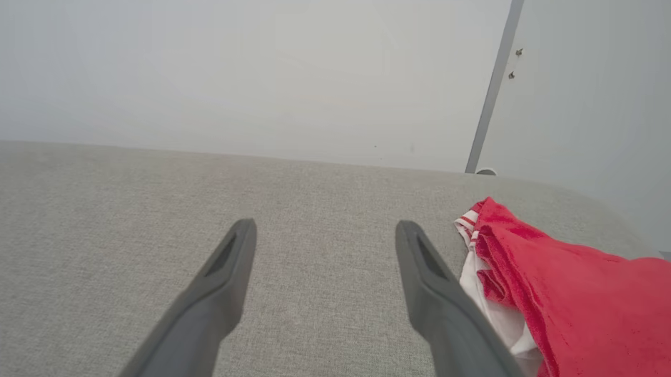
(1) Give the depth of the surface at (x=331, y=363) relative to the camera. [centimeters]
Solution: 21.7 centimeters.
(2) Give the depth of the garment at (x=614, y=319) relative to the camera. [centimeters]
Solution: 20.9 centimeters.
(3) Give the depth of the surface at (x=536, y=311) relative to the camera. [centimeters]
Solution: 21.4 centimeters.
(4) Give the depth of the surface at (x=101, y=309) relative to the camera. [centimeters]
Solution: 23.3 centimeters.
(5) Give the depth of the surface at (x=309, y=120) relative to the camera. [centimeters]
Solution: 59.5 centimeters.
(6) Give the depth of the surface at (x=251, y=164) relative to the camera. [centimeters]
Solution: 42.4 centimeters.
